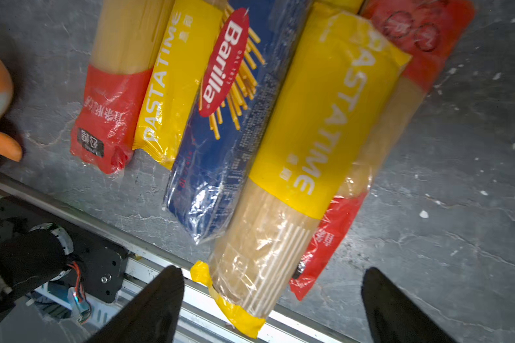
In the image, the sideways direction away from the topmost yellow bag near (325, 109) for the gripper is left.
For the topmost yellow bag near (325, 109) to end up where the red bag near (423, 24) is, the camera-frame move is 79 millimeters to the right, 64 millimeters up and 4 millimeters forward.
